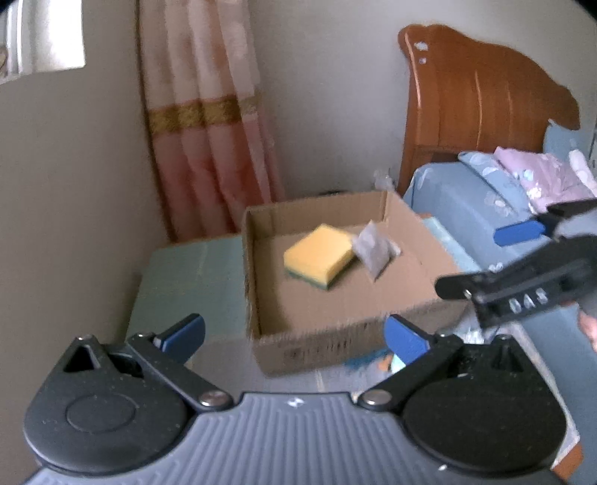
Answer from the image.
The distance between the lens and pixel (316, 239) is 39.3 centimeters.
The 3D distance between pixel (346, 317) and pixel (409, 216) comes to 18.8 centimeters.
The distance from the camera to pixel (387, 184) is 122.5 centimeters.
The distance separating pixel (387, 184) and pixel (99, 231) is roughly 117.8 centimeters.
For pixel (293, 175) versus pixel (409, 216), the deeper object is pixel (293, 175).
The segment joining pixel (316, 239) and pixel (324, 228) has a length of 3.5 centimeters.
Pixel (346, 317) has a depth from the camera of 32.7 centimeters.
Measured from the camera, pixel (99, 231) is 33.6 centimeters away.
